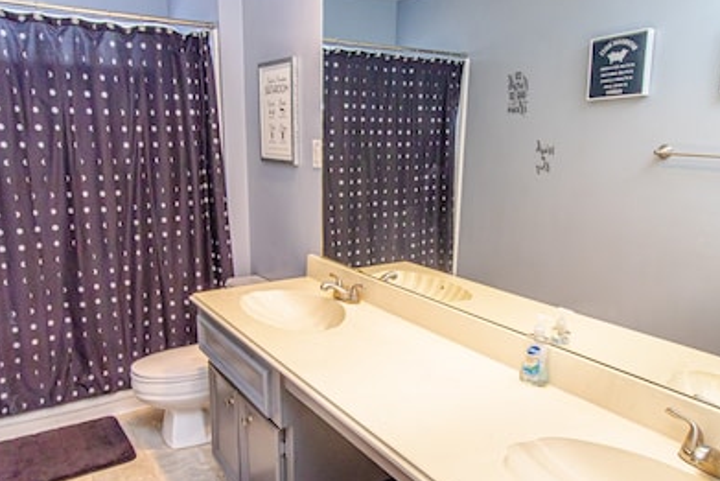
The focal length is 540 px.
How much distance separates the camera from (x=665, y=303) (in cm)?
118

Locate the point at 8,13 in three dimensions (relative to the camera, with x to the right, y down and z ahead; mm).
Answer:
(-1448, -927, 2239)

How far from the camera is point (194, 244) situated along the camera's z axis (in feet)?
9.12

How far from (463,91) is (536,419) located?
909 mm

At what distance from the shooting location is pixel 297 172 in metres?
2.41

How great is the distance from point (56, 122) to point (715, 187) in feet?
8.07

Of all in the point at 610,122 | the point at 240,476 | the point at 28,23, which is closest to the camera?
the point at 610,122

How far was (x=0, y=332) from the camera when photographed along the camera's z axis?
2379 millimetres

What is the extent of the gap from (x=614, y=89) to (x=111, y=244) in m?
2.25

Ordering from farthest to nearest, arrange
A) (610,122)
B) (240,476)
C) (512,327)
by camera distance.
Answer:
(240,476) → (512,327) → (610,122)

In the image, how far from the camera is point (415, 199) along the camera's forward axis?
5.84 ft

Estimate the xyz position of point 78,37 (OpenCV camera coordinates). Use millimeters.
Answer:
(-1242, -887, 2403)

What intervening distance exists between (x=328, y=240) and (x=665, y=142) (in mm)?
1364

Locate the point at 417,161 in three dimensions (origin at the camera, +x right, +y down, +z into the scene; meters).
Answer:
(0.18, -0.25, 1.79)

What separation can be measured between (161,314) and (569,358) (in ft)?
6.93

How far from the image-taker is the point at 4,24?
2254 millimetres

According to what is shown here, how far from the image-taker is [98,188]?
2.53 meters

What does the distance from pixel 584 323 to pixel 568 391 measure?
169 millimetres

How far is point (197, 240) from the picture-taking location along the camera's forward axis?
2776mm

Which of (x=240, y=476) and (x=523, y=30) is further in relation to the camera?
(x=240, y=476)

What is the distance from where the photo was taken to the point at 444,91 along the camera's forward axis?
1642mm

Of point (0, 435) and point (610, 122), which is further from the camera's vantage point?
point (0, 435)

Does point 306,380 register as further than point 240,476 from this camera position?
No
